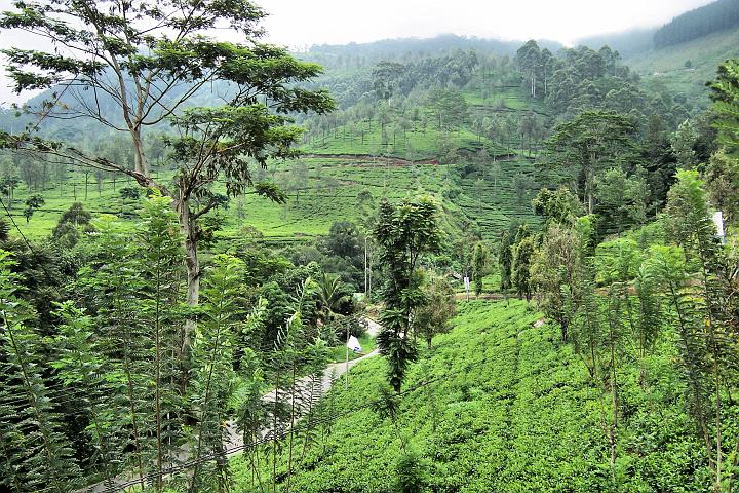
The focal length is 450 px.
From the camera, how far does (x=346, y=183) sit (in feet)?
240

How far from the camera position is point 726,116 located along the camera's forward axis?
4684mm

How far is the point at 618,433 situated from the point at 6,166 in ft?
289

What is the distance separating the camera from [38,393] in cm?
456

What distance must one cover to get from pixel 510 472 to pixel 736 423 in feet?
12.3

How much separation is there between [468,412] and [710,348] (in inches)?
311

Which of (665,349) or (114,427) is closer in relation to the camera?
(114,427)

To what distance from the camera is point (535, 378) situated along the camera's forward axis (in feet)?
42.8

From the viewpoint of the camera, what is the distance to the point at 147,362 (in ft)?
17.2

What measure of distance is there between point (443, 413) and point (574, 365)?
4.01 meters

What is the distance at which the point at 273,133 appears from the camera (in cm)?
1094

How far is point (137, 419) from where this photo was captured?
509cm

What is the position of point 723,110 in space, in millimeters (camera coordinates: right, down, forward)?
(3546, -1364, 4504)

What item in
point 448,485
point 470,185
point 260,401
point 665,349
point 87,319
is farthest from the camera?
point 470,185

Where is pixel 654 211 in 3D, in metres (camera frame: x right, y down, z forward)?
(24.26, -3.02, 38.25)

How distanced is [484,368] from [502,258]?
17.5 m

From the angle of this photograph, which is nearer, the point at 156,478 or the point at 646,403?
the point at 156,478

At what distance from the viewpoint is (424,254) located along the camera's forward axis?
13.8 metres

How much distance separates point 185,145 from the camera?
40.7 ft

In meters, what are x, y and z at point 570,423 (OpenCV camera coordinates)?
(4.29, 3.78, 9.59)

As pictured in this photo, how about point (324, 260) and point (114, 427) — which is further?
point (324, 260)

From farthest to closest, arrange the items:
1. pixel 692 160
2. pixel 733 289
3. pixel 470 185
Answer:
pixel 470 185
pixel 692 160
pixel 733 289

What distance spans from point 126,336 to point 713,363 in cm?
687
